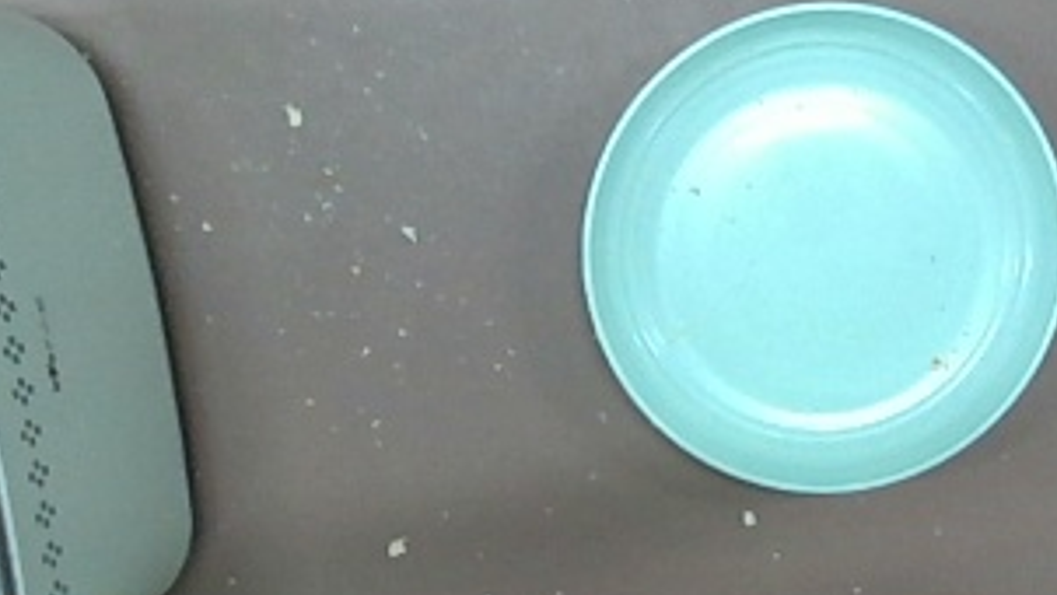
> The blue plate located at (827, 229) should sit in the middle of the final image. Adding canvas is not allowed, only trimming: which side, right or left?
left
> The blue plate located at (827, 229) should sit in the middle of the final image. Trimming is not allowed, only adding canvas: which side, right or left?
right
